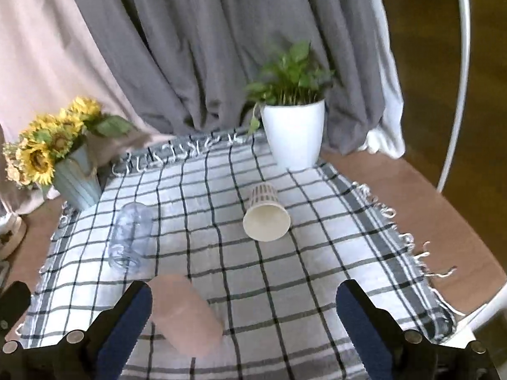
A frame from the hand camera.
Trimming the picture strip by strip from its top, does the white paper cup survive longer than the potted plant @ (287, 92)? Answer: Yes.
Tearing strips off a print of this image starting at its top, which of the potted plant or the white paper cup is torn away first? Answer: The potted plant.
